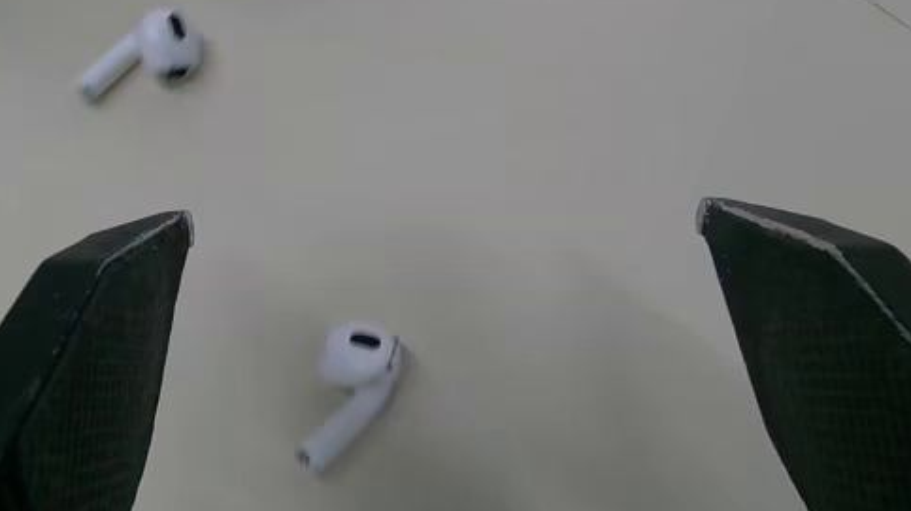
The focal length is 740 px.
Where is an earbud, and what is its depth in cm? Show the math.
Location: (361, 361)
Edge pixels: (336, 459), (371, 327)
Size in the image = sqrt((371 - 336)^2 + (459 - 327)^2) = 137 px
Actual size ≈ 2.7 cm
Distance from the camera = focal length * actual size / size in the image = 740 * 2.7 / 137 = 14.6 cm
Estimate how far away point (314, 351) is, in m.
0.156
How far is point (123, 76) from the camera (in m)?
0.181
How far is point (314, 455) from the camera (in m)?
0.145
